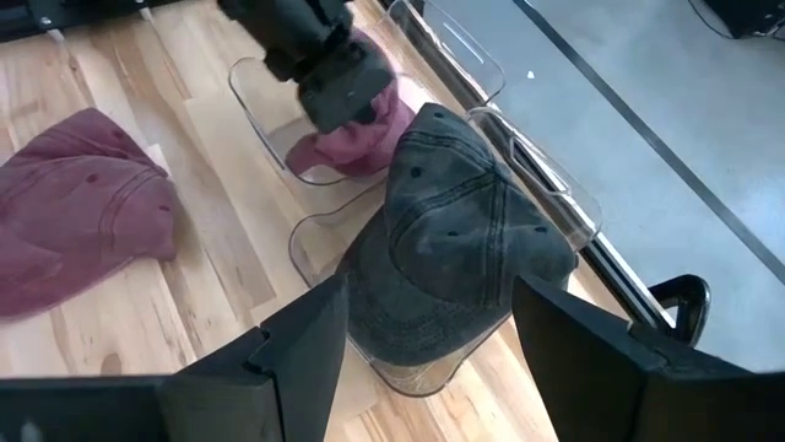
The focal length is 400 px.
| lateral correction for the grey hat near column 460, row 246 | right |
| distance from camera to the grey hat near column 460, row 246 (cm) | 29.2 |
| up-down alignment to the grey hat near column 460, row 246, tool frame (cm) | down by 6.4 |
